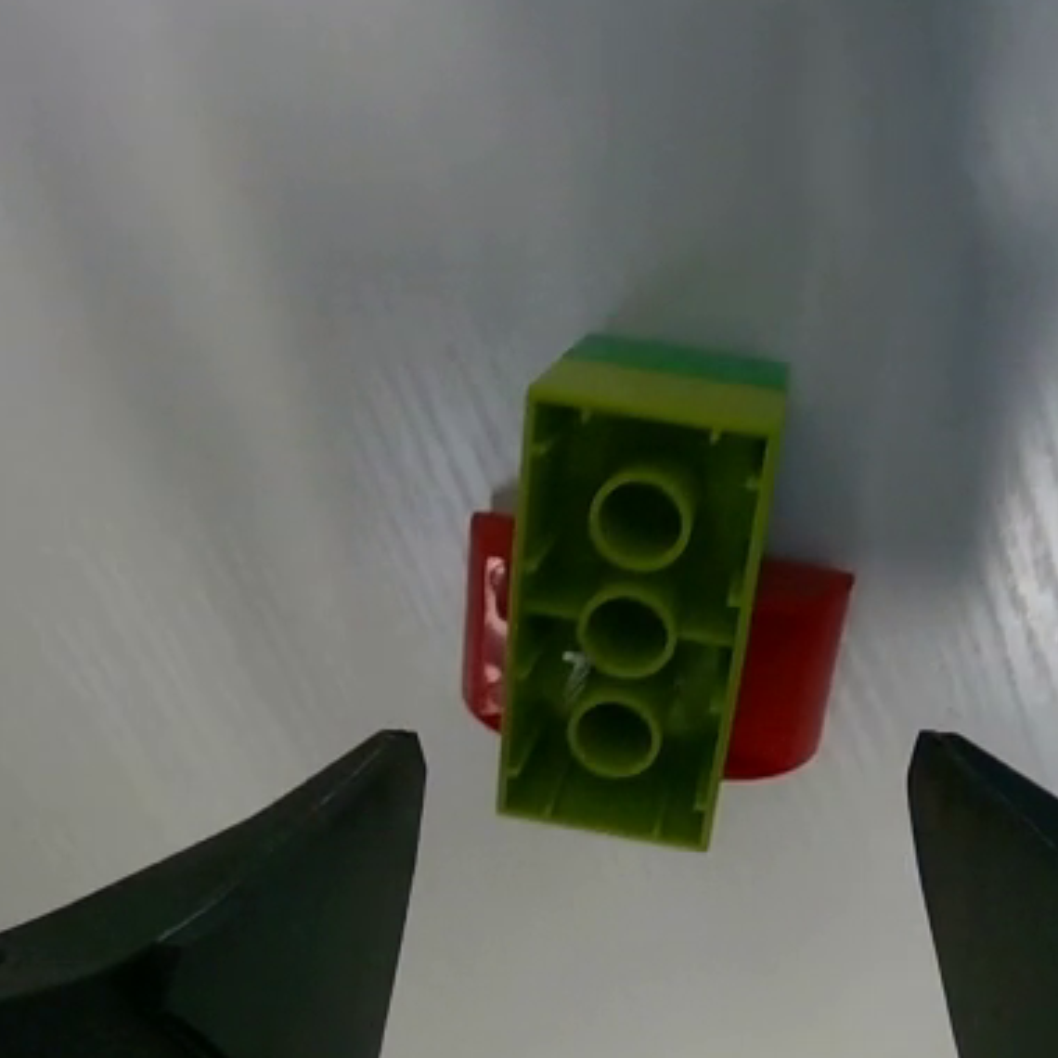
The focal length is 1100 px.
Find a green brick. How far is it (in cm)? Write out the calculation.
Position in the image: (652, 438)
Edges: (513, 569), (750, 607)
Apparent size = √((750 − 513)² + (607 − 569)²) = 240 px
Real size ≈ 3.1 cm
Depth = focal length × real size / apparent size = 1100 × 3.1 / 240 = 14.2 cm
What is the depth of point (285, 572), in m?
0.19
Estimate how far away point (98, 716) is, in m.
0.21
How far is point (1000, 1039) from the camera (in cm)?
11.0
